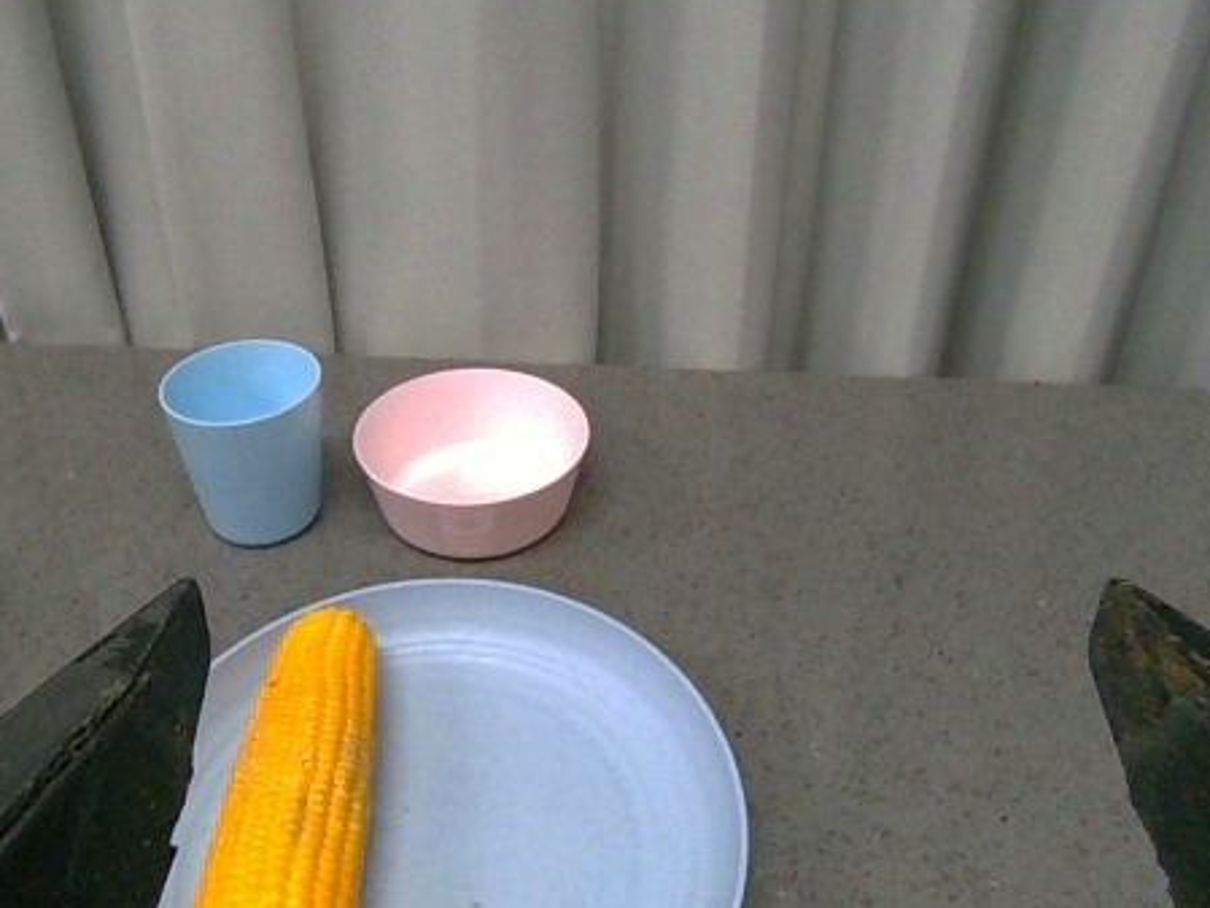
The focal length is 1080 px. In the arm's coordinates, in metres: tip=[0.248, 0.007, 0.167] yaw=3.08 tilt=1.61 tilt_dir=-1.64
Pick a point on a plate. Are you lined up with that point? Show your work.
Plate: at (559, 823)
Spot straight below the gripper: below the image
Gap right in the image ≈ -0.009 m
Gap up in the image ≈ 0.192 m
Image right, in the arm's axes = (cos(yaw), sin(yaw)) = (cos(3.08), sin(3.08)) = (-0.998, 0.062)
Image up, in the arm's axes = (-sin(yaw), cos(yaw)) = (-0.062, -0.998)
Move = gap right × image right + gap up × image up = -0.009 × (-0.998, 0.062) + 0.192 × (-0.062, -0.998) = (-0.003, -0.192) m
Target = tip + move = (0.248, 0.007) + (-0.003, -0.192) = (0.245, -0.185) m
Length of the move = √((-0.003)² + (-0.192)²) = 0.192 m
Lined up (within 0.02 m)? 0.192 ≥ 0.02, so no
